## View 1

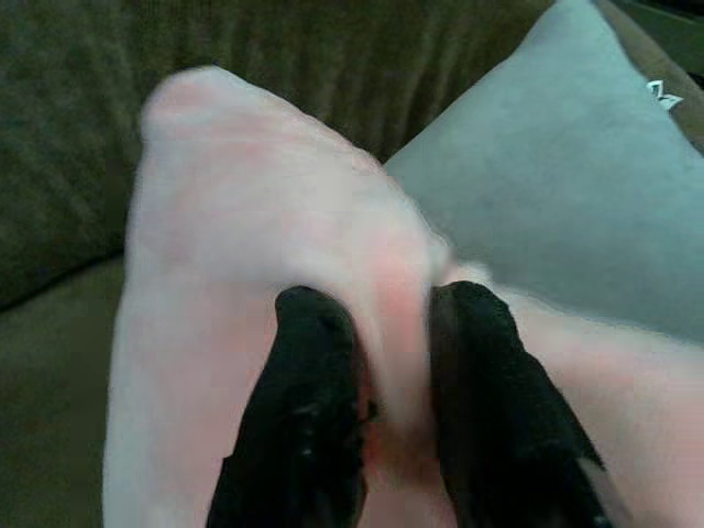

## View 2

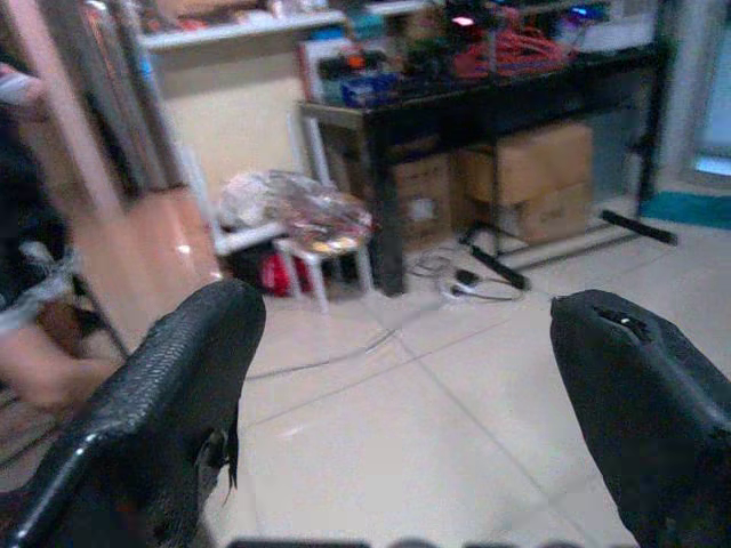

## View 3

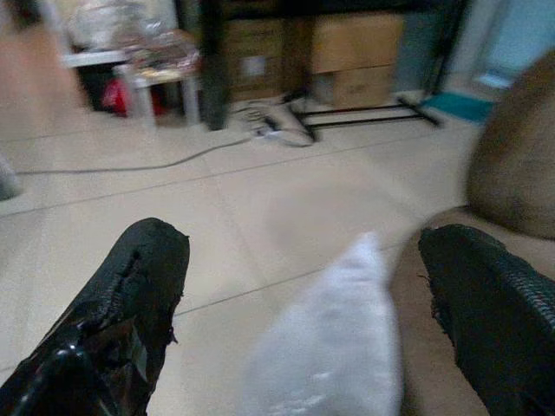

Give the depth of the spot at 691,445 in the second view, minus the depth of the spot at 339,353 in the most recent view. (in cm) -32.7 cm.
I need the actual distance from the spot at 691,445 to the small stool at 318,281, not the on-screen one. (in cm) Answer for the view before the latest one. 155.9 cm.
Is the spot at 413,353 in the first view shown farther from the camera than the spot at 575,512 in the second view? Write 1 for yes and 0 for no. 0
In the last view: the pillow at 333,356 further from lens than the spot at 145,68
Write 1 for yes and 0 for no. 0
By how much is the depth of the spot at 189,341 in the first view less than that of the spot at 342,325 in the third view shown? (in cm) 28.6 cm.
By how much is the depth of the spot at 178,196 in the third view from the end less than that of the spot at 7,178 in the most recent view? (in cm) 98.7 cm.
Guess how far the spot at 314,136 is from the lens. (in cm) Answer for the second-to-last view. 172.6 cm.
